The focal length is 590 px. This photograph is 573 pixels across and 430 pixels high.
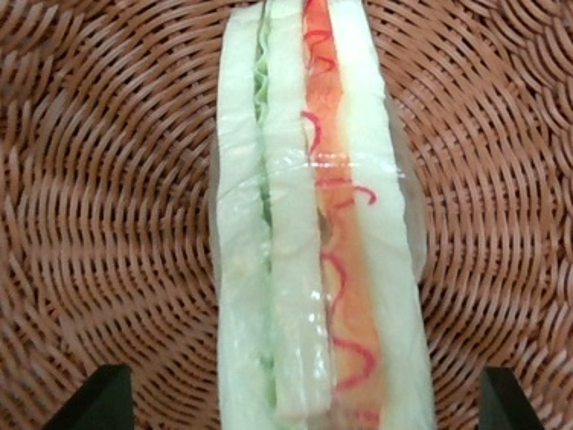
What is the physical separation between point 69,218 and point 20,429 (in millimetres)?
83

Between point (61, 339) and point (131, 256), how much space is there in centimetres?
5.1

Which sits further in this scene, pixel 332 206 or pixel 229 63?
pixel 229 63

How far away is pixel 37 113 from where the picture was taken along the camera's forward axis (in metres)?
0.244

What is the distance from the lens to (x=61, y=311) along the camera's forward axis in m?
0.261

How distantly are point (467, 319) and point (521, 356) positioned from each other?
28 mm

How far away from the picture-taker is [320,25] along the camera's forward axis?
0.182 m

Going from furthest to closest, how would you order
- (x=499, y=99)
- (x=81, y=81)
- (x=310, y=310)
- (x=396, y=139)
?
(x=81, y=81) → (x=499, y=99) → (x=396, y=139) → (x=310, y=310)

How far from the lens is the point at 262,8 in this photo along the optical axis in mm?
194

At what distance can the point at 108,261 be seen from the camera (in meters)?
0.252

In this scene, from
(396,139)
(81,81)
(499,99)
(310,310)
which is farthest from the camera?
(81,81)

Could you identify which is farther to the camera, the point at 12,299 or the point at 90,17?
the point at 12,299

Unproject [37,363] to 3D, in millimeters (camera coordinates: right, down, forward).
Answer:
(-101, 60, 257)

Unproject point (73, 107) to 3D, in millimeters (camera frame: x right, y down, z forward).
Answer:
(-83, -43, 242)

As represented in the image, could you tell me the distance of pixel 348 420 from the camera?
0.144 metres

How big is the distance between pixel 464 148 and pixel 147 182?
12.7 cm

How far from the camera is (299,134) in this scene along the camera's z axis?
16.2 centimetres

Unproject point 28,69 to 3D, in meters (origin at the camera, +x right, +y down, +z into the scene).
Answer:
(-0.097, -0.055, 0.232)

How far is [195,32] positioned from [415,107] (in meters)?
0.088

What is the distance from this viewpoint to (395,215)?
6.02 inches

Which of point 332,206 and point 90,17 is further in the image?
point 90,17

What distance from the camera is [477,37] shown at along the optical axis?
216 mm
